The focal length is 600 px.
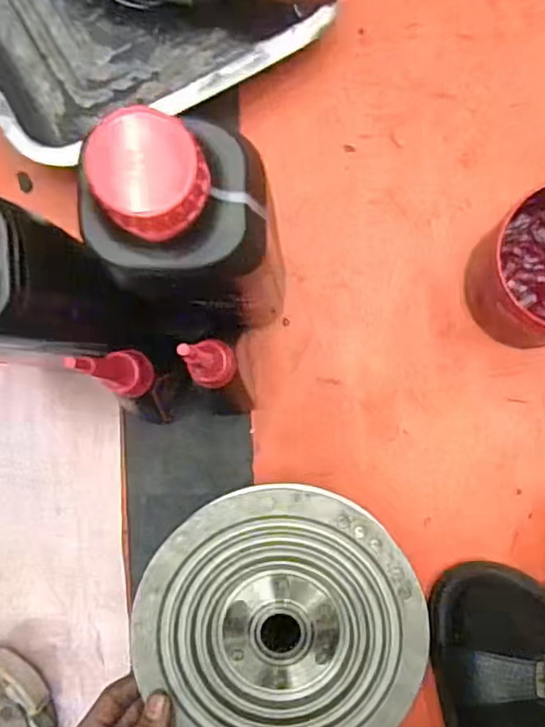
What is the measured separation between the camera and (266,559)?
0.367 meters

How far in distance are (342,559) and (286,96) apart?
0.346 meters

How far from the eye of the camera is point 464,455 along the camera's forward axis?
45.4 cm

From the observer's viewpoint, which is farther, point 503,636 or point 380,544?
point 503,636

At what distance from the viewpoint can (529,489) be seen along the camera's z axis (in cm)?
44.6

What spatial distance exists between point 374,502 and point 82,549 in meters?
0.231

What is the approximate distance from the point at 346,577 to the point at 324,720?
91 millimetres

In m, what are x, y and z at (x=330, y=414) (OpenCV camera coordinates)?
(0.046, 0.041, 0.462)

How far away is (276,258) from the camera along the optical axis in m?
0.470

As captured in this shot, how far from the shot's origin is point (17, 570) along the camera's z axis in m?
0.468

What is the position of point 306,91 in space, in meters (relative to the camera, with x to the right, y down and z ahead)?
(0.027, -0.204, 0.481)

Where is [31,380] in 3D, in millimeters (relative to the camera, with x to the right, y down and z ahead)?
(-180, 15, 466)

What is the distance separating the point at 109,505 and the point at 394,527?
0.223 metres

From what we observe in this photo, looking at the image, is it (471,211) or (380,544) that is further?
(471,211)

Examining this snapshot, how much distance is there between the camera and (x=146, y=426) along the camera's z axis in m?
0.467

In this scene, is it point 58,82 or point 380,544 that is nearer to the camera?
point 380,544

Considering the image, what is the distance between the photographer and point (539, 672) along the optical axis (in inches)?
15.27

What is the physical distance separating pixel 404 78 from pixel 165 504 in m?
0.378

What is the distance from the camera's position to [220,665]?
36.0 cm

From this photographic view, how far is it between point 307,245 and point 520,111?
0.643 feet

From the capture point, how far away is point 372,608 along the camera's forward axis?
0.357m

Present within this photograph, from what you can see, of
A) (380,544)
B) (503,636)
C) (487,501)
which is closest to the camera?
(380,544)

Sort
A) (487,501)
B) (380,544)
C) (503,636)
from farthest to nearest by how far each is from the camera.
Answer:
(487,501)
(503,636)
(380,544)
